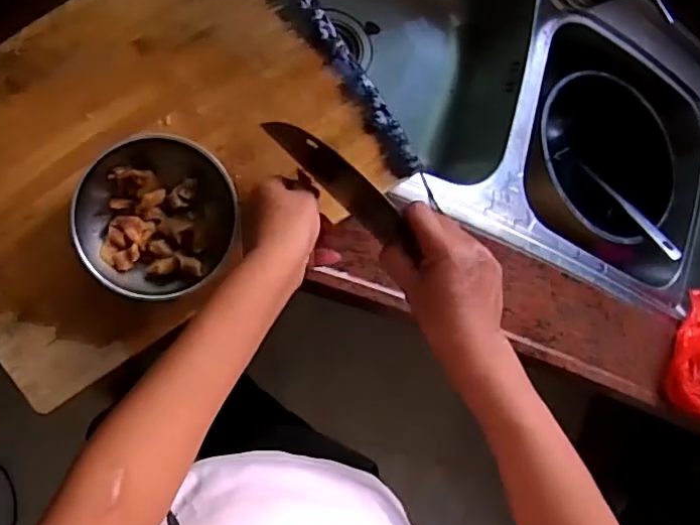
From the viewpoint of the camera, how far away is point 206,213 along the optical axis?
0.51 meters

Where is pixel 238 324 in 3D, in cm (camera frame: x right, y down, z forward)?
(-6.9, 3.9, 38.4)

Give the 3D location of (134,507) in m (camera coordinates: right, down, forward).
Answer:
(-0.111, 0.126, 0.290)

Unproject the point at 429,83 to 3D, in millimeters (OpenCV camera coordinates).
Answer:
(118, -254, 849)

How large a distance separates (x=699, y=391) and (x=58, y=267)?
79.8cm

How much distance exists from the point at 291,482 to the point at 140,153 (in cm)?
29.7

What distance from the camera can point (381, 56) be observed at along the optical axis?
2.786 ft

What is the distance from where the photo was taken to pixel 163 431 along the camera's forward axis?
0.32m

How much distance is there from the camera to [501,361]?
46.4cm

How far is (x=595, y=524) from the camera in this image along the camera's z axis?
1.283ft

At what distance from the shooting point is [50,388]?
49.9 centimetres

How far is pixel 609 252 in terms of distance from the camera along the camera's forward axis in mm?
882

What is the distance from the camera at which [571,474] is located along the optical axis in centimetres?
41.5

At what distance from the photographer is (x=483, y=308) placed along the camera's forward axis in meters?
0.47
